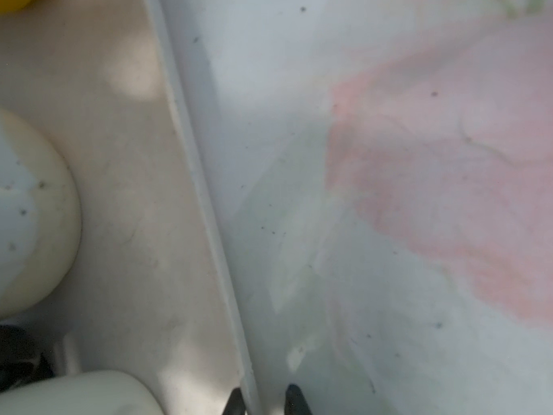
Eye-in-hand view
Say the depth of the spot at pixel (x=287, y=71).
About 0.09 m.
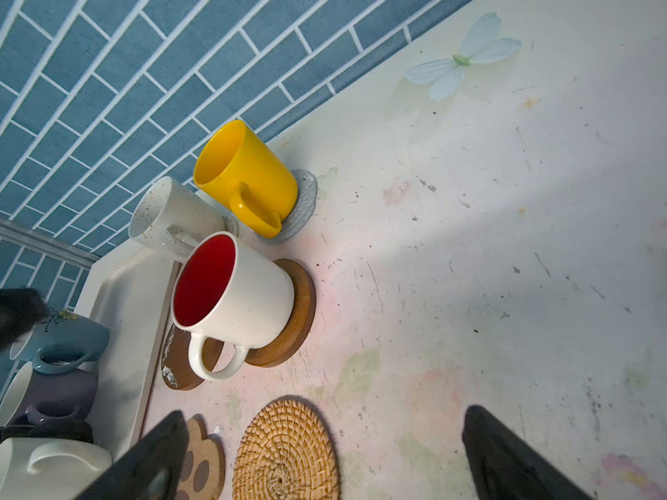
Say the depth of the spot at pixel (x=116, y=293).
About 0.55 m.
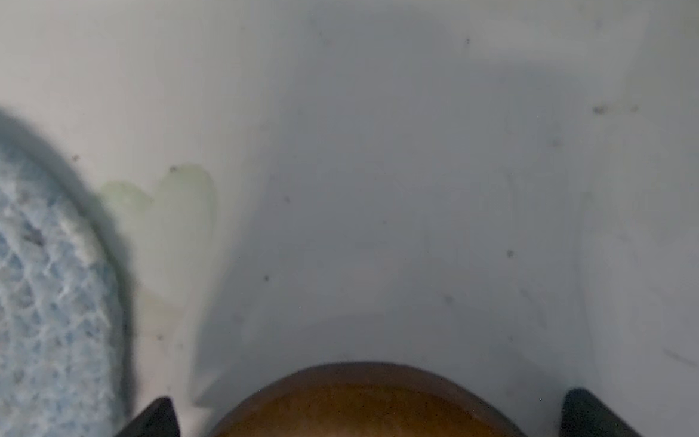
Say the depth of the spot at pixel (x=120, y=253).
About 0.11 m.
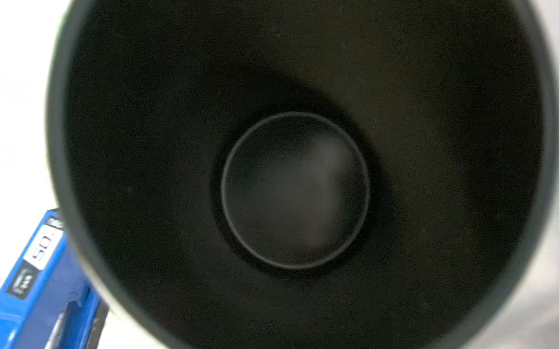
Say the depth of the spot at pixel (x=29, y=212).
About 0.20 m.
